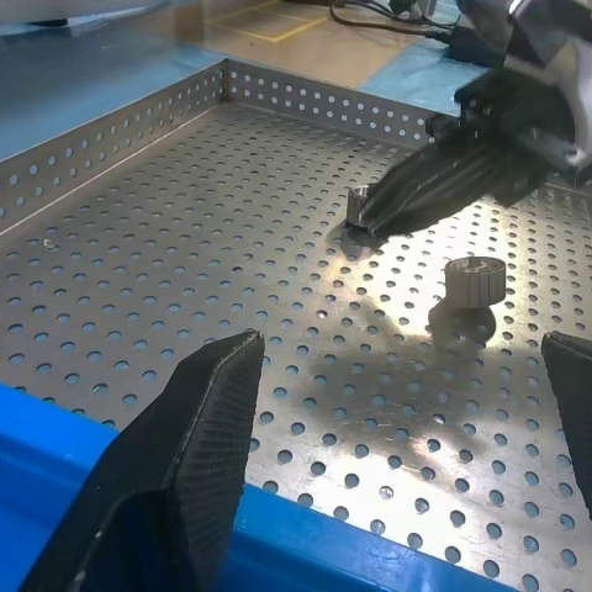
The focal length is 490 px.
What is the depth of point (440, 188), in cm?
26.8
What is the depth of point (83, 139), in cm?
33.8
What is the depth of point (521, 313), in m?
0.285
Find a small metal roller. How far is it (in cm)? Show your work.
Position in the image: (474, 278)
Opposite edges: (445, 282), (505, 282)
Size in the image = 505 - 445 = 60 px
Real size ≈ 3.5 cm
Distance from the camera = focal length × real size / size in the image = 490 × 3.5 / 60 = 28.6 cm
